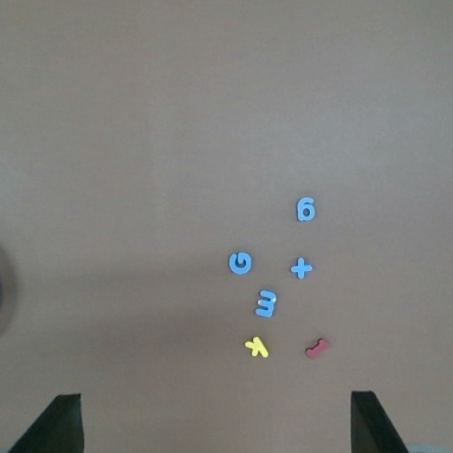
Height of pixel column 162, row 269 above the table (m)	0.000
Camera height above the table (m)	0.653
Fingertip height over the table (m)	0.494
